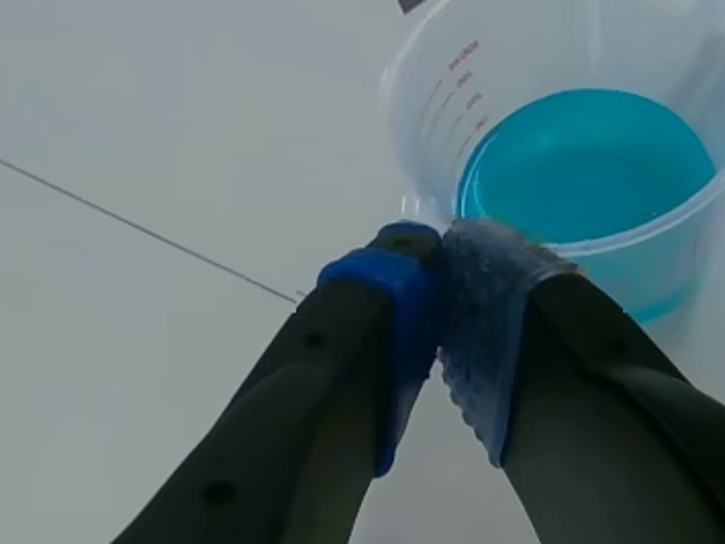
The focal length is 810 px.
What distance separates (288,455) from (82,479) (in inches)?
9.95

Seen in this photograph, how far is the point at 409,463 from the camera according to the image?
0.859 ft

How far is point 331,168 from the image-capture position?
316mm

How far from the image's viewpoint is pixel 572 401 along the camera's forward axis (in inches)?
3.68

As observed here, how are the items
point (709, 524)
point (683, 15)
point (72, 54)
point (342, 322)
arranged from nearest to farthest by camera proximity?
point (709, 524) → point (342, 322) → point (683, 15) → point (72, 54)

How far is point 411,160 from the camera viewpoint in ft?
0.744

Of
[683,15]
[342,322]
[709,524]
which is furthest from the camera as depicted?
[683,15]

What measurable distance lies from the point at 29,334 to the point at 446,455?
0.185 meters

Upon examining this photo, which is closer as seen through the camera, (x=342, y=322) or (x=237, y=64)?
(x=342, y=322)

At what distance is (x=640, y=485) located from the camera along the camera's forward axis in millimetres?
81

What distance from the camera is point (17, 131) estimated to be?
38.7cm

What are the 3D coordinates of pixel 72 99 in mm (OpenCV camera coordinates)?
(-139, -83, 382)

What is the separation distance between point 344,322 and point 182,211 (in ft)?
0.809

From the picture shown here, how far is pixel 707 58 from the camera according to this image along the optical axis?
22.2 centimetres

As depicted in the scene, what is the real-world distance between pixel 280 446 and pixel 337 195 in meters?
0.238

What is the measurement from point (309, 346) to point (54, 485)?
24.7 cm

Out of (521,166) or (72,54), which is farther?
(72,54)

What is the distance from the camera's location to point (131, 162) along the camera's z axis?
0.354 metres

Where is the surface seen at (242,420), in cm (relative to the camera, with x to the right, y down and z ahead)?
(-1.2, 1.5, 8.1)

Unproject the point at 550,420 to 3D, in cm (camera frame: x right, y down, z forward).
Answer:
(2.3, 1.8, 10.1)

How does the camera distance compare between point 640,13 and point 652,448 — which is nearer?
point 652,448

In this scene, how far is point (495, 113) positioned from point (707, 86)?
6.6 cm

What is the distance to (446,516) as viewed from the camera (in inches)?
9.93
